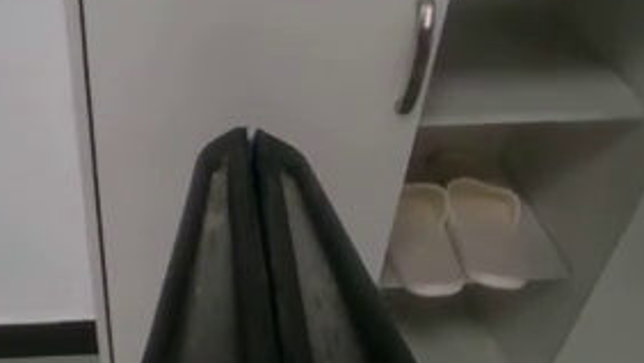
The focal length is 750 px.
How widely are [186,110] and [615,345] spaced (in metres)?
0.49

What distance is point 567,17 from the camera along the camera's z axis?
78.8 cm

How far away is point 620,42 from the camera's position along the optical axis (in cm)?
70.6

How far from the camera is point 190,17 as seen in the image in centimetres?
42.8

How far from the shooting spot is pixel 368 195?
56.3cm

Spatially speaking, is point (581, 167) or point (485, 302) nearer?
point (581, 167)

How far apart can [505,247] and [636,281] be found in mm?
130

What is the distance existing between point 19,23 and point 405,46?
1.298 feet

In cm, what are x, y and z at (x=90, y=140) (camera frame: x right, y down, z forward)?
(-14.7, -2.6, 45.7)

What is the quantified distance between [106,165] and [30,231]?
42.7 cm

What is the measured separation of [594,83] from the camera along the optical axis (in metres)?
0.70

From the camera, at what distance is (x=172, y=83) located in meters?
0.45

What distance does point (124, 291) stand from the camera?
0.56 metres

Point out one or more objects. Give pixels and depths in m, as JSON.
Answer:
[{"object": "metal handle", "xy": [423, 55], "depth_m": 0.483}]

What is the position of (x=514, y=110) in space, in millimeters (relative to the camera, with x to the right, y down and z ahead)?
(154, -58, 649)

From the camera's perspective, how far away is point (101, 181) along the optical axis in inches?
19.06

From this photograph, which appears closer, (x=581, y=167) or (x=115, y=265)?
(x=115, y=265)

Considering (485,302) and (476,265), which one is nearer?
(476,265)
